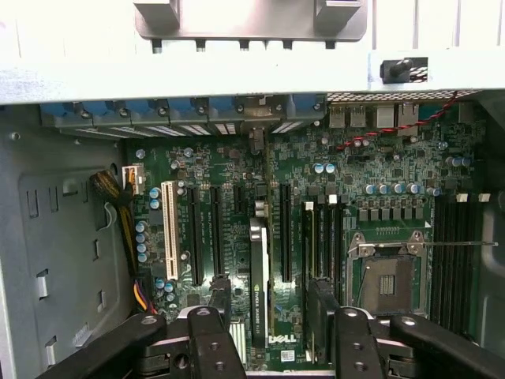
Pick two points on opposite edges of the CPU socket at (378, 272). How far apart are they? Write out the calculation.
Real span ≈ 7.8 cm
Opposite edges: (345, 273), (426, 272)
Span in the image = √((426 - 345)² + (273 - 272)²) = 81 px
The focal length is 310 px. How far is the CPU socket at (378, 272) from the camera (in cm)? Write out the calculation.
Depth = focal length × real span / span in the image = 310 × 7.8 / 81 = 29.9 cm
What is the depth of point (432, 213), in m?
0.29
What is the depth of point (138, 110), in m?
0.15
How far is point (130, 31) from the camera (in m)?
0.28
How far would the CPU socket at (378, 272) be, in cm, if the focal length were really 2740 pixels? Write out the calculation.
Depth = focal length × real span / span in the image = 2740 × 7.8 / 81 = 263.9 cm
